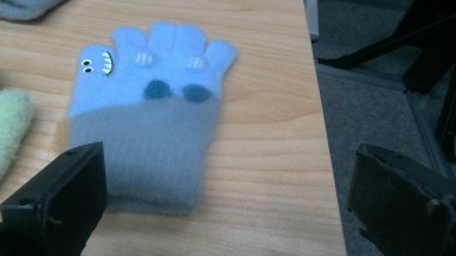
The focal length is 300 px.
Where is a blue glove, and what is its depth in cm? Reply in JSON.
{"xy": [149, 118], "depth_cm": 13.4}
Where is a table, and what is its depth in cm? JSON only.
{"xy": [264, 251], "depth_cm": 11.6}
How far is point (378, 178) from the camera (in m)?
0.077
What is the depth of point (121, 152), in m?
0.118
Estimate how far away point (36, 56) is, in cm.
17.4
